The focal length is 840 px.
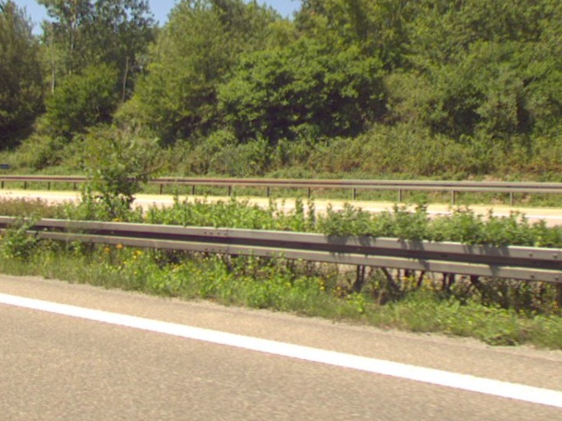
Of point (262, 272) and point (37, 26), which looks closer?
point (262, 272)

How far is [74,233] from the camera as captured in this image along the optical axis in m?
11.3

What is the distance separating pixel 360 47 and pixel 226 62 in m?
6.74

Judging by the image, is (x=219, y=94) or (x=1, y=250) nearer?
(x=1, y=250)

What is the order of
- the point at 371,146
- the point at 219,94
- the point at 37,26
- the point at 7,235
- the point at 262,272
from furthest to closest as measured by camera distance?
1. the point at 37,26
2. the point at 219,94
3. the point at 371,146
4. the point at 7,235
5. the point at 262,272

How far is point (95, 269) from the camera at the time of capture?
11.1 meters

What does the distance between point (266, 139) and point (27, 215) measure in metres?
28.3

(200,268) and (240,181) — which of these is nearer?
(200,268)

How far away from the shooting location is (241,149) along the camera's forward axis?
39.0 metres

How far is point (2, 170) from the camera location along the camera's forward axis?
44.0 meters

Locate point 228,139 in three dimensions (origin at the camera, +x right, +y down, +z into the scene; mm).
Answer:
(-2593, -3331, 39932)

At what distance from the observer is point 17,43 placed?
180 feet

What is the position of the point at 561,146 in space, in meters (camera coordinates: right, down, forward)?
(10.18, -2.30, 31.29)

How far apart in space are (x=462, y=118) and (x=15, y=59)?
32.6 meters

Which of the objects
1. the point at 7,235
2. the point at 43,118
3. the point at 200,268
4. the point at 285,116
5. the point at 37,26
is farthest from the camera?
the point at 37,26

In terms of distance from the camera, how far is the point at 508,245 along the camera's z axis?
7950 millimetres

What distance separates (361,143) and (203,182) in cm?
695

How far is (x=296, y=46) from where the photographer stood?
4242cm

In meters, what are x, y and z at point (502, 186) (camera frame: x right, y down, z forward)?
(6.94, -0.77, 26.93)

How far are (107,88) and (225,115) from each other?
1085 cm

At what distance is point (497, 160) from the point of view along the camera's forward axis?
105ft

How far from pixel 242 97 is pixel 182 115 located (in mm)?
3863

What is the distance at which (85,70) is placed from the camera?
176 feet
